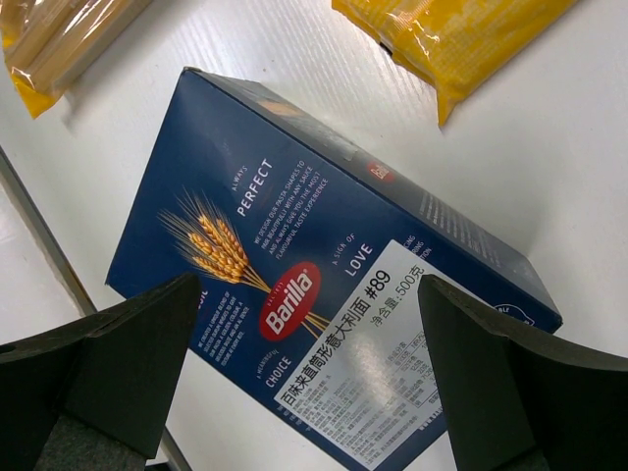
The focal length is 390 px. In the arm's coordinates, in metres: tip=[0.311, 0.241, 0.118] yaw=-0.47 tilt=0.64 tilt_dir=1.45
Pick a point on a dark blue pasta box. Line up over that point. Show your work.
Dark blue pasta box: pixel (310, 242)
Where the gripper would land: (324, 261)
Offset right in the image: about -0.006 m
Offset up in the image: about 0.008 m
Image right, in the arm's axes = (cos(yaw), sin(yaw)) = (cos(-0.47), sin(-0.47)) = (0.892, -0.453)
Image up, in the arm's axes = (-sin(yaw), cos(yaw)) = (0.453, 0.892)
Move = offset right * image right + offset up * image up = -0.006 * (0.892, -0.453) + 0.008 * (0.453, 0.892) = (-0.002, 0.010) m
Goal = tip + move = (0.311, 0.241) + (-0.002, 0.010) = (0.309, 0.251) m
Distance to move = sqrt((-0.002)^2 + 0.010^2) = 0.010 m
Lined up before the move (within 0.02 m)? 0.010 < 0.02, so yes
